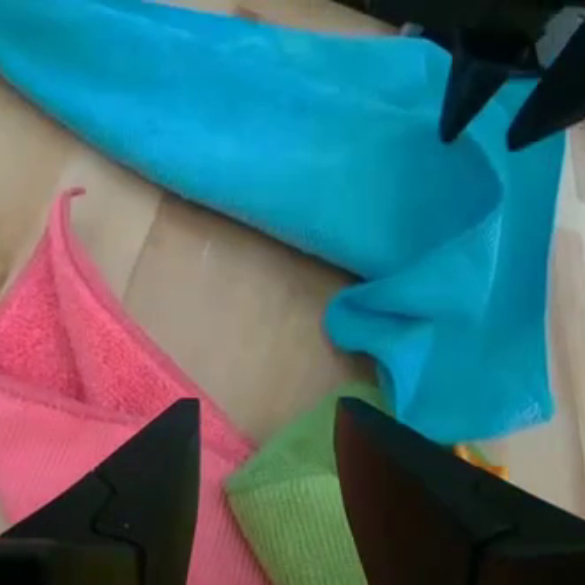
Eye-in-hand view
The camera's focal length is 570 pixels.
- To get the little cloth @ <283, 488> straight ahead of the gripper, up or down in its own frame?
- Down.
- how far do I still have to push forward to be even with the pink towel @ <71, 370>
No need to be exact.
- Around 9 centimeters.
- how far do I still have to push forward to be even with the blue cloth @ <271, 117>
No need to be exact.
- Around 20 centimeters.
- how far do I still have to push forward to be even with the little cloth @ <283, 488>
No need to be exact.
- Around 5 centimeters.
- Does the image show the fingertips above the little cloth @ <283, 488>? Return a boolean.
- True.
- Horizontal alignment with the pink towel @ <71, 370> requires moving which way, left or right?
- Left.
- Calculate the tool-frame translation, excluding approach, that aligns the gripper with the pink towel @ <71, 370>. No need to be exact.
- Left 7 centimeters, down 3 centimeters.
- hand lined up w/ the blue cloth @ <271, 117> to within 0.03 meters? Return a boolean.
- False
